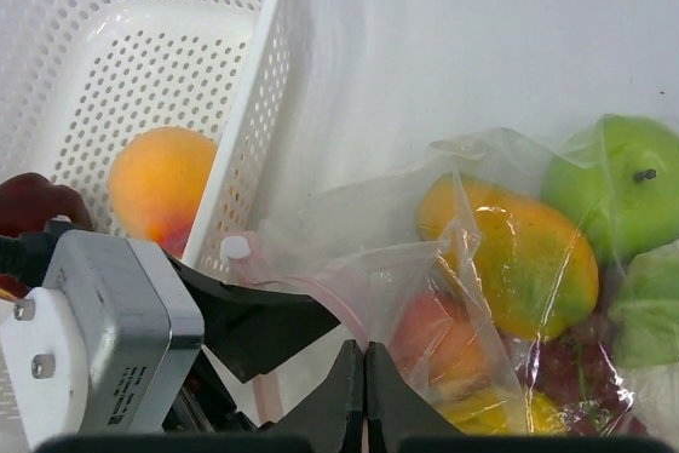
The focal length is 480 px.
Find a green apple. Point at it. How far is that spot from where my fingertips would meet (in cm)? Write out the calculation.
Where the fingertips would meet: at (364, 354), depth ≈ 14.9 cm
Green apple: at (620, 179), depth ≈ 24.3 cm
Ahead = object depth - fingertip depth = 24.3 - 14.9 = 9.4 cm
Right of the fingertips ≈ 13.1 cm
Down from the fingertips ≈ -7.7 cm
Straight-line distance = √(ahead² + right² + down²) = √(9.4² + 13.1² + (-7.7)²) = 17.9 cm
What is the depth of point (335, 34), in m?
0.36
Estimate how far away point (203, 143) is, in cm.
29.4
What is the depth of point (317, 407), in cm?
9.2
